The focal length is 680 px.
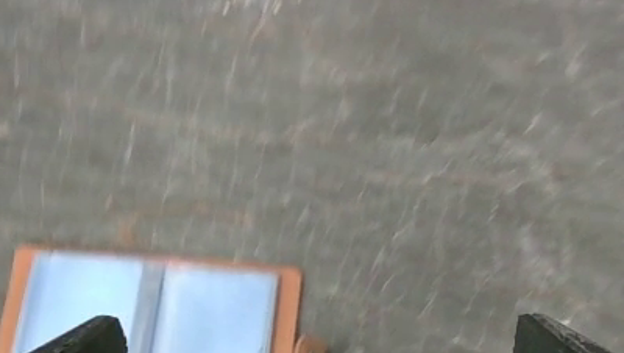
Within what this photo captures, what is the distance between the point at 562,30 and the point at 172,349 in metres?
0.280

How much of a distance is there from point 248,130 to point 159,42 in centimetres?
8.2

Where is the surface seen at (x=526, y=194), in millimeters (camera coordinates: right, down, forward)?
(115, 10, 358)

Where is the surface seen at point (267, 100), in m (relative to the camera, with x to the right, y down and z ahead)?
(-0.025, -0.042, 0.395)

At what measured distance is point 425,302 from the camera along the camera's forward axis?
13.46 inches

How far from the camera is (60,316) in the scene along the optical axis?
349 millimetres

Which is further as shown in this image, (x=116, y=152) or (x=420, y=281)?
(x=116, y=152)

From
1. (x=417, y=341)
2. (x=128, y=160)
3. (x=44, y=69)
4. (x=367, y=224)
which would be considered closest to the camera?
(x=417, y=341)

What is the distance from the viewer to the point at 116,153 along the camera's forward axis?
392mm

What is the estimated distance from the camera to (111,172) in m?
0.388

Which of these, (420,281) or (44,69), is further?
(44,69)

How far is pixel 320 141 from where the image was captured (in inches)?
15.04

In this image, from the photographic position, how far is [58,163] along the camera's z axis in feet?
1.290

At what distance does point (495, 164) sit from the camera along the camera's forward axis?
366mm

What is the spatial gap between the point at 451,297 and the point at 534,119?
11.1 cm

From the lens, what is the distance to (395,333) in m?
0.338

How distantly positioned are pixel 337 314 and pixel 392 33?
16.8 cm

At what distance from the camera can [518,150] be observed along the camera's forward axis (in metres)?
0.368

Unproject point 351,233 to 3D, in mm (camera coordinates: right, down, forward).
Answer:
(21, 31, 360)

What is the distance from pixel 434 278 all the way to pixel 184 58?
0.196 metres

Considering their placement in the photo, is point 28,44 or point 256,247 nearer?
point 256,247

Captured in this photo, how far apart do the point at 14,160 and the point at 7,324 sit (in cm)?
9.7

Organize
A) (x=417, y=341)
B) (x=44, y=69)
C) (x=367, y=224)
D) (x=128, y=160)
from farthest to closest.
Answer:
(x=44, y=69), (x=128, y=160), (x=367, y=224), (x=417, y=341)
